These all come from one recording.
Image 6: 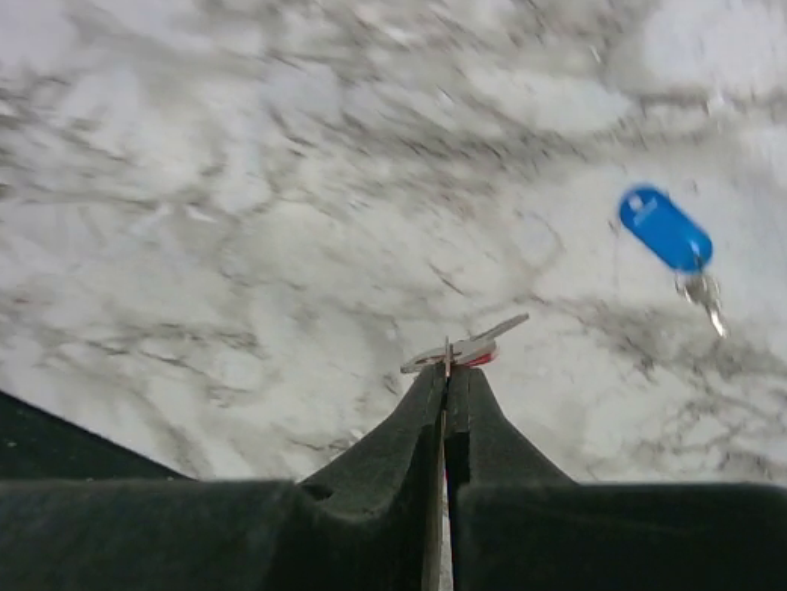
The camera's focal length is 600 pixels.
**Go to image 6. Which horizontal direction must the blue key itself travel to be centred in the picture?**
left

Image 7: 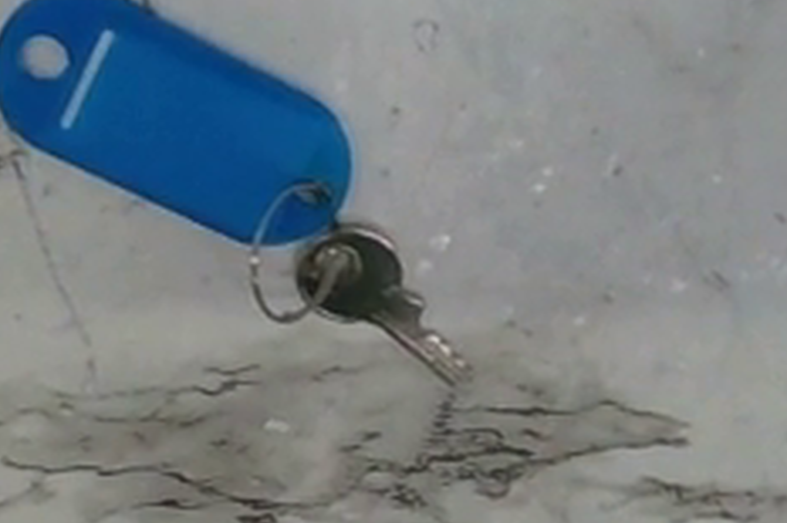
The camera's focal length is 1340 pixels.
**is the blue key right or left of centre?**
left

